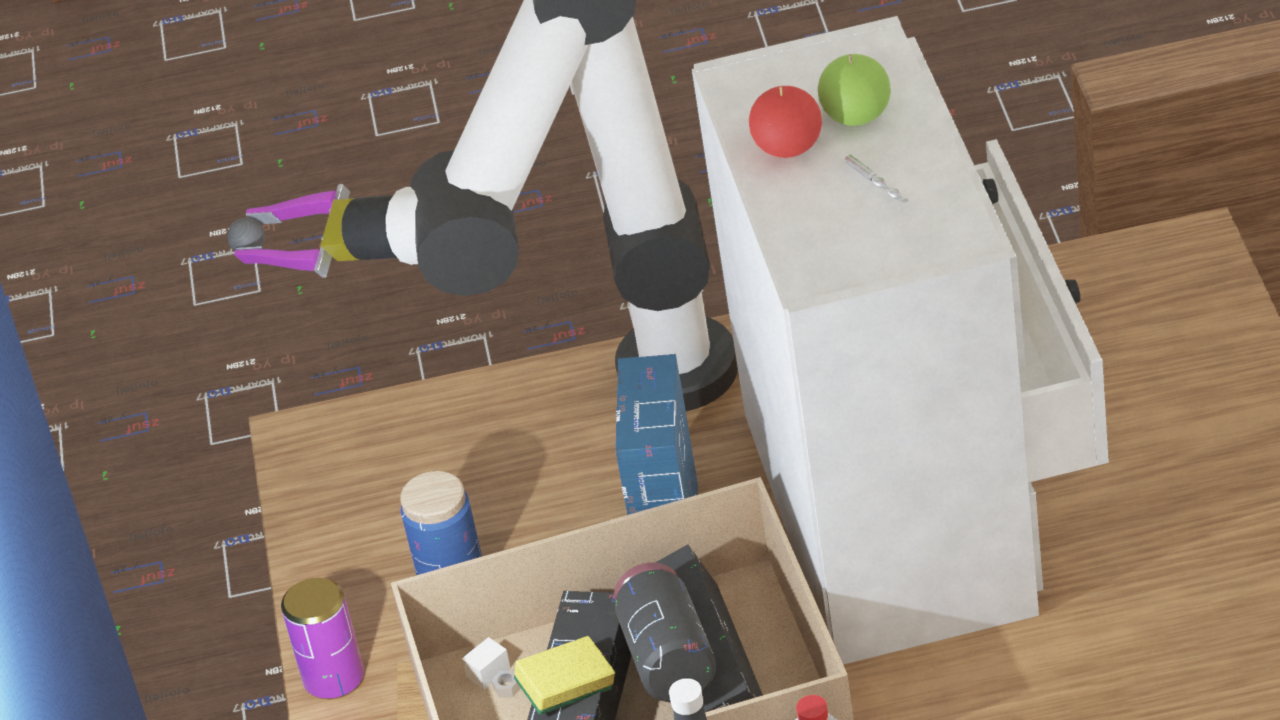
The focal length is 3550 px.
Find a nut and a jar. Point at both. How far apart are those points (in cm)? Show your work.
Nut: pixel (503, 679), depth ≈ 369.1 cm
Jar: pixel (662, 629), depth ≈ 349.1 cm
Offset across the image ≈ 17.7 cm
Depth offset = 369.1 - 349.1 = 20.0 cm
Total distance = sqrt(offset across the image^2 + depth offset^2) = sqrt(17.7^2 + 20.0^2) = 26.7 cm
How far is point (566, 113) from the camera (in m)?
5.916
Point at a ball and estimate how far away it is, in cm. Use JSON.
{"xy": [245, 234], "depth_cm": 379.3}
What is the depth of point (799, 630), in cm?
369.5
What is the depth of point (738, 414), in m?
3.956
